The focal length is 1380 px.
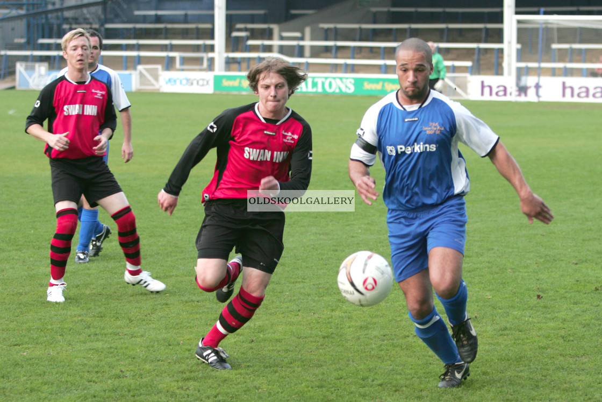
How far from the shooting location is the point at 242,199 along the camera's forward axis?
8.43 metres

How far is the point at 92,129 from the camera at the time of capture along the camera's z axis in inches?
431

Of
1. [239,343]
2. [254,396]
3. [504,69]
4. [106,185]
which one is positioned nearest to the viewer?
[254,396]

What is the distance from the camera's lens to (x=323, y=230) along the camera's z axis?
1566 cm

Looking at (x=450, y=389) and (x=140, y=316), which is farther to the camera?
(x=140, y=316)

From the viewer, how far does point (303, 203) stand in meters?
19.2

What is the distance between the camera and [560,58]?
4956 centimetres

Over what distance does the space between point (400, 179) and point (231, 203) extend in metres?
1.32

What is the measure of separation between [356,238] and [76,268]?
3.53m

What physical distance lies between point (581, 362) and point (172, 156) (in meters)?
18.6

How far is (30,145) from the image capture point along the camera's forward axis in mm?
29000

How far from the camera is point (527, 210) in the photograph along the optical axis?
7121mm

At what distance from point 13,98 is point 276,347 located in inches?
1754

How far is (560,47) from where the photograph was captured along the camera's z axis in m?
50.0

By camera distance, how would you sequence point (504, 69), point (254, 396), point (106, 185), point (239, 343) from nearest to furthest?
point (254, 396) → point (239, 343) → point (106, 185) → point (504, 69)

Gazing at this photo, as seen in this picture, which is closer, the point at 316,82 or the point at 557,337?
the point at 557,337

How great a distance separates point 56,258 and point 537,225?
23.8ft

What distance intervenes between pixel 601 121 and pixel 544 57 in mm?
14351

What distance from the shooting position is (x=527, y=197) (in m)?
7.11

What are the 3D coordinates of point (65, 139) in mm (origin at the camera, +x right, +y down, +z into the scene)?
(-1748, -454, 10203)

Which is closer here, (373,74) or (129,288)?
(129,288)

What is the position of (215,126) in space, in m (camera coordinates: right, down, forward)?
(-0.52, -0.45, 8.36)

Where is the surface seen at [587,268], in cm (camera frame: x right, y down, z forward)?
(257, 60, 1235)
